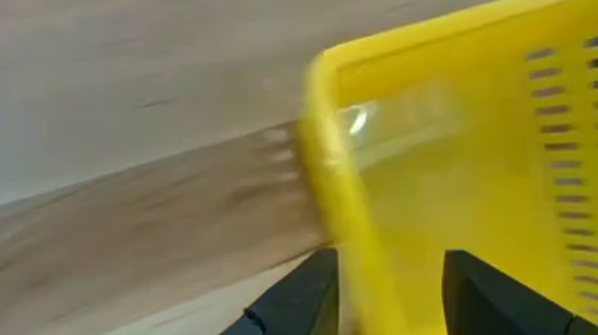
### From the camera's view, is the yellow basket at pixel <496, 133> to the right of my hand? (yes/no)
Yes

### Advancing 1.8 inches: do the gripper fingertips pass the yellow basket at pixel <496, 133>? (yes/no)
No

